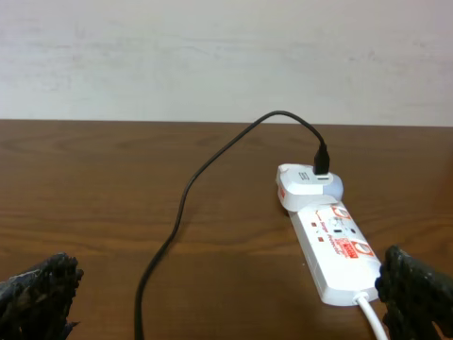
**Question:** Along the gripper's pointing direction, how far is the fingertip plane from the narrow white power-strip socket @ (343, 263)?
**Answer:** Approx. 14.7 centimeters.

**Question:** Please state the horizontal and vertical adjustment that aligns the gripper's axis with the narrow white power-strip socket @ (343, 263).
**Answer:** Right: 11.2 centimeters, then down: 12.4 centimeters.

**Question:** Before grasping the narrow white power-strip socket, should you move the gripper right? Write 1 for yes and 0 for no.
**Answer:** 1

